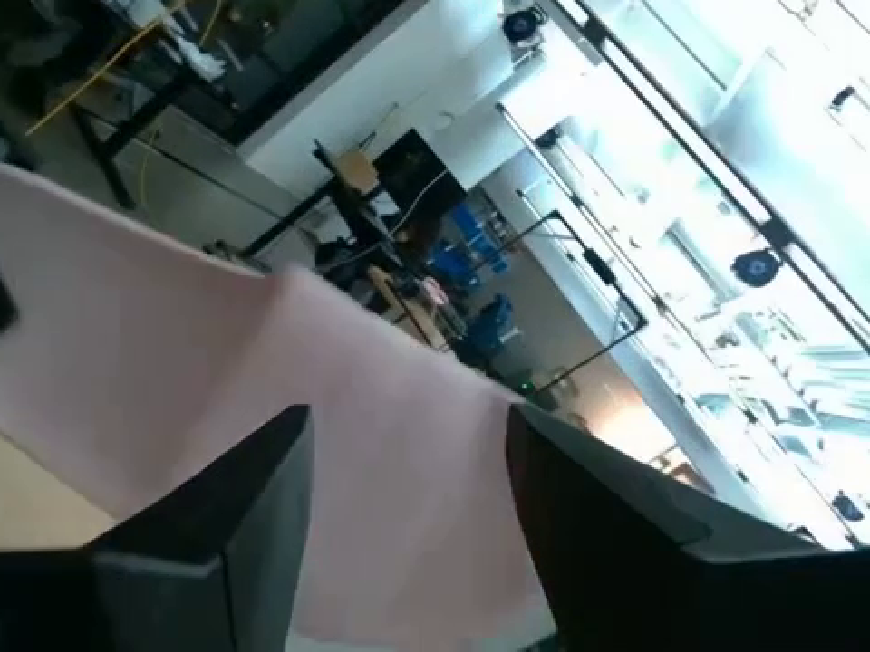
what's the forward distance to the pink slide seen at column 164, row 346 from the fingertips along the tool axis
75 millimeters from the fingertips.
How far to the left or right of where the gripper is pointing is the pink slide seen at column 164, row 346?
It's 73 millimeters left.
